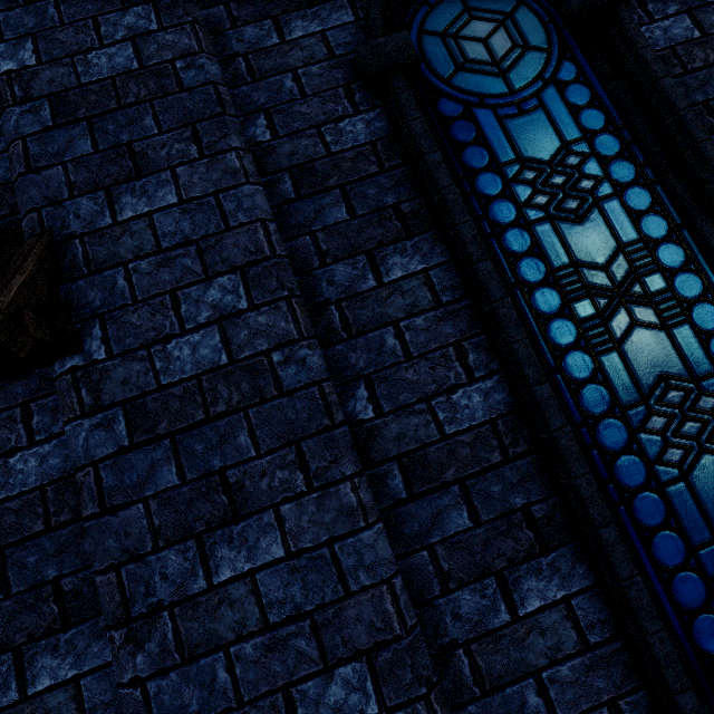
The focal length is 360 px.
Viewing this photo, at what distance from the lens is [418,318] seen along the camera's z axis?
166 centimetres

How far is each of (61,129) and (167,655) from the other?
85.7 inches

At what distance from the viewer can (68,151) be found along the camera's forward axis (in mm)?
1581

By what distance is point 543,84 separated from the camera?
195 centimetres

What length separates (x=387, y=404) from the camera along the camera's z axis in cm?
159

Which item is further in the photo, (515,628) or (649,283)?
(649,283)

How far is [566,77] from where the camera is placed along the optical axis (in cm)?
196

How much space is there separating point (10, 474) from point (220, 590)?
1080 mm

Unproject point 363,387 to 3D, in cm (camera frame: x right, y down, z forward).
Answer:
(3, 14, 160)

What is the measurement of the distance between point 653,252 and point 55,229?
2.75 meters

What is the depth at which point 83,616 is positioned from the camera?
142 centimetres

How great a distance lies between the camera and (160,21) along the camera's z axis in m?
1.72

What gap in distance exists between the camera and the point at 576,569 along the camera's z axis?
146cm

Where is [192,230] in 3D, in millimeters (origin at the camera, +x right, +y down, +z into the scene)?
(-696, -536, 1511)

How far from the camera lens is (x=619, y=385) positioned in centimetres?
163

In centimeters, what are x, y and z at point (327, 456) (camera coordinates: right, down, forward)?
(-11, 37, 133)

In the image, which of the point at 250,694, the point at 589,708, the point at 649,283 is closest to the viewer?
the point at 250,694

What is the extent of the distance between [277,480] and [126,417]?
0.63 meters

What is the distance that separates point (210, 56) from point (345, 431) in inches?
73.8

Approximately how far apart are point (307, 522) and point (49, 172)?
185 centimetres

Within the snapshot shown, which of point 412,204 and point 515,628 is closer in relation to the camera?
point 515,628

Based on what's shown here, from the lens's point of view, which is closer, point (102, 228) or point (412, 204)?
point (102, 228)

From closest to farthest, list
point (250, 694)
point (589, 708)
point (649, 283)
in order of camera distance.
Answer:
point (250, 694) < point (589, 708) < point (649, 283)
